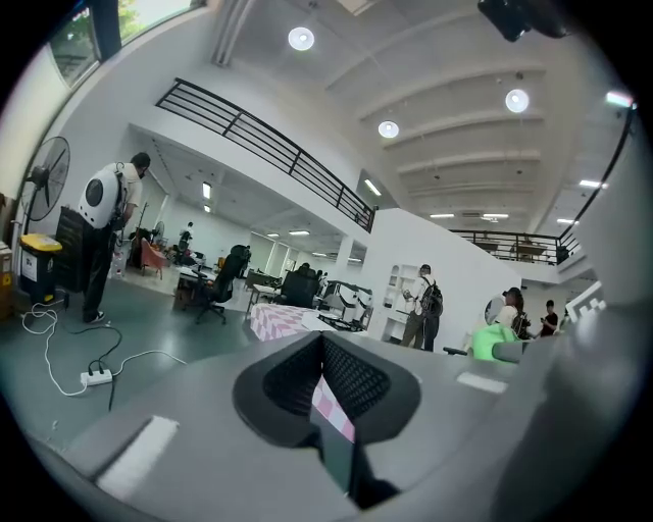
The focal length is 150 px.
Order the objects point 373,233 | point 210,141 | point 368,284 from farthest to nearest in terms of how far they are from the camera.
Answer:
point 373,233, point 368,284, point 210,141

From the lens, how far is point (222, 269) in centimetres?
175.9

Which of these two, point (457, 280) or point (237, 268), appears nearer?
point (237, 268)

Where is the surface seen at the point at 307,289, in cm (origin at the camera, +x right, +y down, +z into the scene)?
(-22.8, 51.4, 246.9)

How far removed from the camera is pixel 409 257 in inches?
141.18

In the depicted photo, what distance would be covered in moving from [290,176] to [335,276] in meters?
2.66

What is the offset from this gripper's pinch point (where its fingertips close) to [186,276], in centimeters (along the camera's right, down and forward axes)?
(-208.4, 24.2, 179.1)

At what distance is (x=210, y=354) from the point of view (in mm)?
1195

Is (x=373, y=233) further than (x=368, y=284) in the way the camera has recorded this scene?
Yes

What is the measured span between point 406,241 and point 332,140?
354.7cm

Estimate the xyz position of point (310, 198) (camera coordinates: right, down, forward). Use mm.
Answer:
(-241, -1318, 3269)

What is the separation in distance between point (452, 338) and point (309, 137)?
5786 mm

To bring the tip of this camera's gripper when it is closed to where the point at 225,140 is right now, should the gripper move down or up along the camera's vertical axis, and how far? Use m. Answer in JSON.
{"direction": "up", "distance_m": 2.082}

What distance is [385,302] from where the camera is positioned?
12.115ft

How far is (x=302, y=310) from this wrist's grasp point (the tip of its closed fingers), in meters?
1.22

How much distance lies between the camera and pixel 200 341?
1.31 m

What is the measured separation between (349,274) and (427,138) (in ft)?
20.80

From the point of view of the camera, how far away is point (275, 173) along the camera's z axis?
2703 millimetres

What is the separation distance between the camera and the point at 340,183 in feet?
12.99

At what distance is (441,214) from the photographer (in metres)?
6.53

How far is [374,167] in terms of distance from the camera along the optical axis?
4.87 metres

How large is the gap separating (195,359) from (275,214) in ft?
14.23

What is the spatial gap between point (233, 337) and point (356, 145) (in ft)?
18.89

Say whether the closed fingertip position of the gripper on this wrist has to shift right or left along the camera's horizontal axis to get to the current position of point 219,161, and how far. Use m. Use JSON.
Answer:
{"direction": "left", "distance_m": 1.703}

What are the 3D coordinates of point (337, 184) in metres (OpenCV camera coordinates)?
(0.439, -2.076, 4.064)

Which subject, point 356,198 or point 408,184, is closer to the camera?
point 356,198

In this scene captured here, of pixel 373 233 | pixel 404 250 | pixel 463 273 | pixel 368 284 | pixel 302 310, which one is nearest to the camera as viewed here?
pixel 302 310
